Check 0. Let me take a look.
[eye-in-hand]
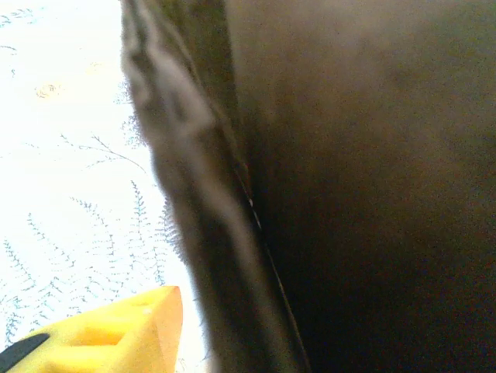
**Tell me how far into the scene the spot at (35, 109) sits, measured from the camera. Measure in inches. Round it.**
9

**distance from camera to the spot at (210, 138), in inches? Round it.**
8

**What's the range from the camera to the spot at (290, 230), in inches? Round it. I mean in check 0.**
7

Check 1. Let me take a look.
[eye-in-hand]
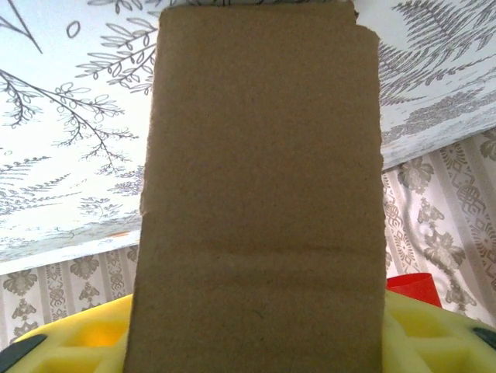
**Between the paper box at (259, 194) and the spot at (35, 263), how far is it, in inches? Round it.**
29

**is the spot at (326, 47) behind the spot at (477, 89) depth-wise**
no

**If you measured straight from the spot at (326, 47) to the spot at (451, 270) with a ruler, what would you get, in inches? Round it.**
21

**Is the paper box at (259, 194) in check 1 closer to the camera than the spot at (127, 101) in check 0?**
yes

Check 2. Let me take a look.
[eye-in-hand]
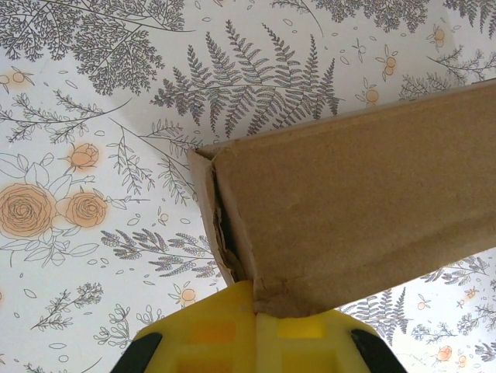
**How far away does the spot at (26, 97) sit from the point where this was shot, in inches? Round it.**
8

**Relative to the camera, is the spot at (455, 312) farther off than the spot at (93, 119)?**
yes

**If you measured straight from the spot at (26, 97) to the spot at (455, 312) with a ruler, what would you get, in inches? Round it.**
17

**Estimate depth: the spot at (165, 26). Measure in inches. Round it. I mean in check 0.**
10

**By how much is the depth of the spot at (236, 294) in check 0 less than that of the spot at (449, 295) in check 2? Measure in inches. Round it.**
6

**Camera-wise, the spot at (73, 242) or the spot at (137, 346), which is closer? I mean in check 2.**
spot at (137, 346)

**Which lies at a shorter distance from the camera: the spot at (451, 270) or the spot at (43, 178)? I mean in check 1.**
spot at (43, 178)

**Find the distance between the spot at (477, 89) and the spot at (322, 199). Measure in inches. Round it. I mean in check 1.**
8

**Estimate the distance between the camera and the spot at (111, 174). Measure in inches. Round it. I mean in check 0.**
8

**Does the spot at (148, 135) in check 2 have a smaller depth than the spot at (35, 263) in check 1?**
yes

